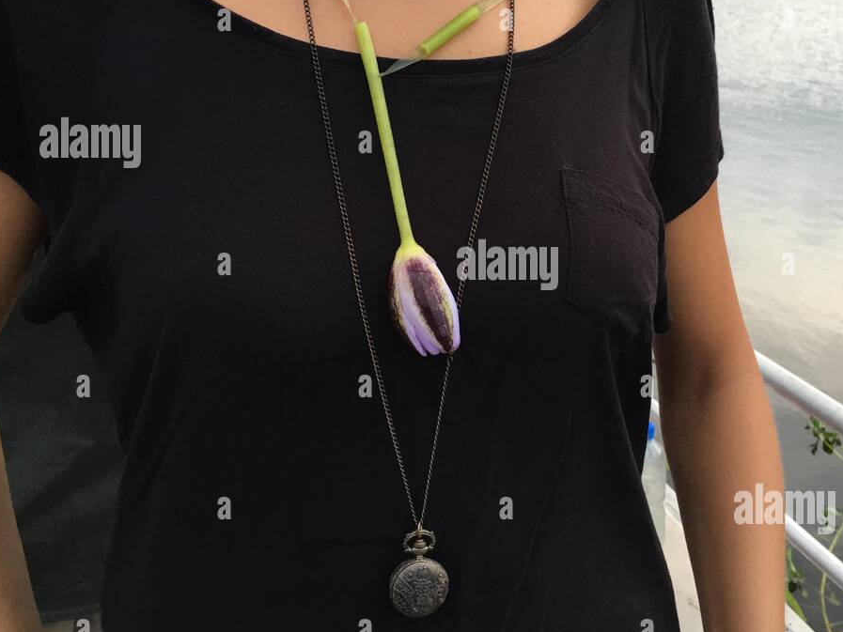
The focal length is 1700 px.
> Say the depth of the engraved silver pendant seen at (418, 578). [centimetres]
around 87.2 centimetres
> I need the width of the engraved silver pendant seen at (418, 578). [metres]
around 0.030 metres
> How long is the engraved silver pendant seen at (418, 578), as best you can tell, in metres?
around 0.046 metres
